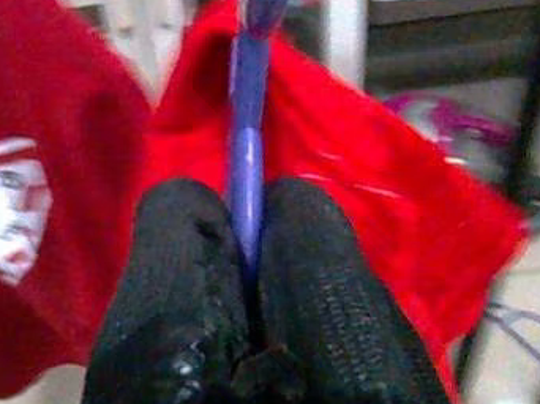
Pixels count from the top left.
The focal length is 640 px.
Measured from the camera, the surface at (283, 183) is 9 cm away.
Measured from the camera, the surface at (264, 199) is 9 cm away.
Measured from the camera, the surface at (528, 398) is 90 cm away.
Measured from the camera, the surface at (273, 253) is 8 cm away.
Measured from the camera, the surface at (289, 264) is 7 cm away.
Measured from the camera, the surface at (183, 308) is 6 cm away.
